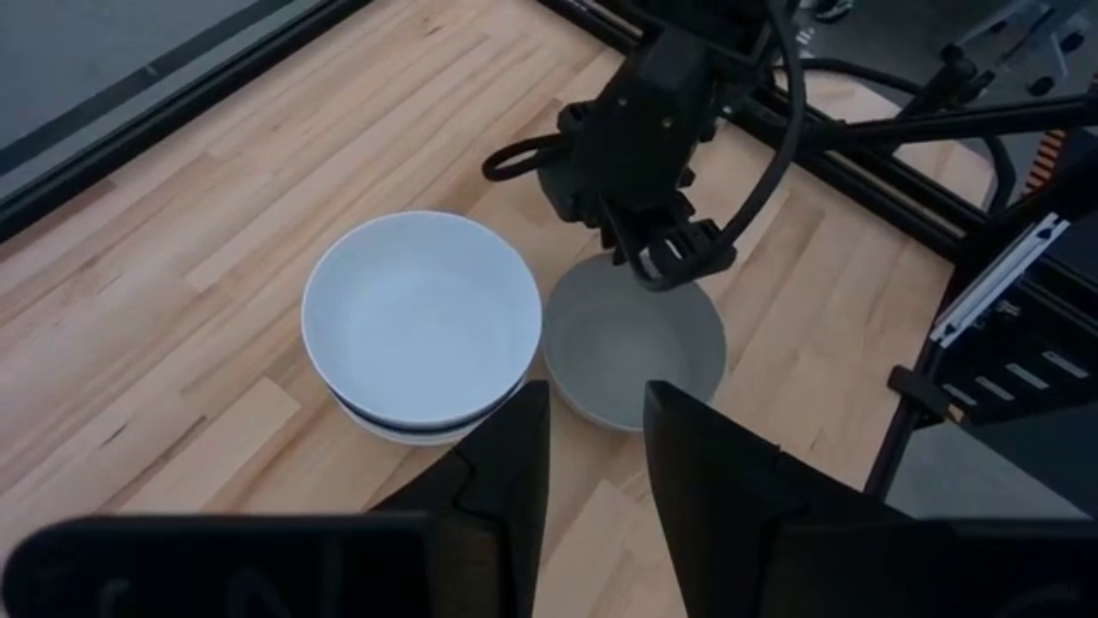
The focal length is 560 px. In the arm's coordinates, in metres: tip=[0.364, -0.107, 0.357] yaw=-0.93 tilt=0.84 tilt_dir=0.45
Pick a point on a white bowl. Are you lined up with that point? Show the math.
White bowl: pixel (421, 306)
Where the gripper would land if lowered vertically: (471, 552)
Offset right in the image ≈ -0.053 m
Offset up in the image ≈ 0.157 m
Image right, in the arm's axes = (cos(yaw), sin(yaw)) = (cos(-0.93), sin(-0.93)) = (0.598, -0.802)
Image up, in the arm's axes = (-sin(yaw), cos(yaw)) = (0.802, 0.598)
Move = offset right × image right + offset up × image up = -0.053 × (0.598, -0.802) + 0.157 × (0.802, 0.598) = (0.094, 0.136) m
Target = tip + move = (0.364, -0.107) + (0.094, 0.136) = (0.458, 0.029) m
Distance to move = √(0.094² + 0.136²) = 0.165 m
Lined up (within 0.02 m)? 0.165 ≥ 0.02, so no
